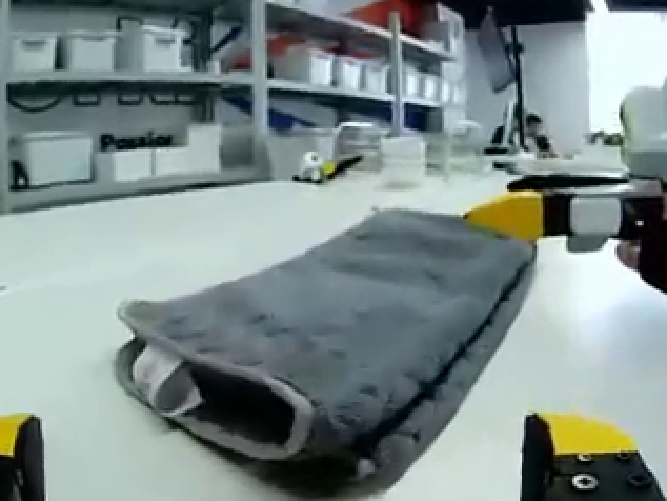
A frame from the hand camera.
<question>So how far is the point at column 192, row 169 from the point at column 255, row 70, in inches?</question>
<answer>27.2</answer>
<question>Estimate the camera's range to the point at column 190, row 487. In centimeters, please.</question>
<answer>14.3</answer>
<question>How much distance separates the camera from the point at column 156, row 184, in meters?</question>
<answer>2.176</answer>
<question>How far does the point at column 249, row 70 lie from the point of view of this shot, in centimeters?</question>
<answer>303.2</answer>
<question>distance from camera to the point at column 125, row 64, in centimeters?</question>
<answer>199.4</answer>
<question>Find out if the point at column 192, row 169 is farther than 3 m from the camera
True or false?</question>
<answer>False</answer>
